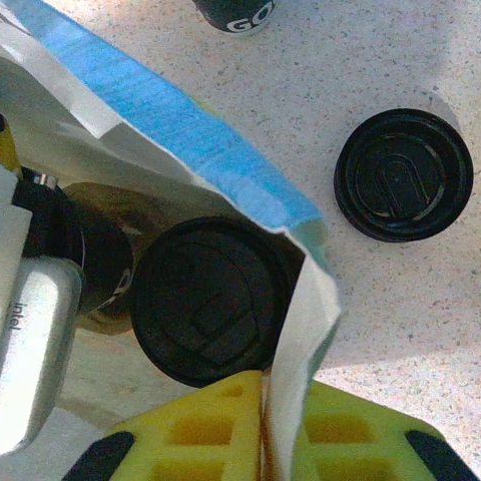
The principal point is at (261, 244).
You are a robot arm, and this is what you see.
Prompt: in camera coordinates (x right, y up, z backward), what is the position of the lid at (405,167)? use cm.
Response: 10.3, 5.5, -27.9

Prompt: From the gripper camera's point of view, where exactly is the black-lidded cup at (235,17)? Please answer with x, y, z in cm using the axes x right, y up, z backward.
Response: -1.9, 16.9, -28.9

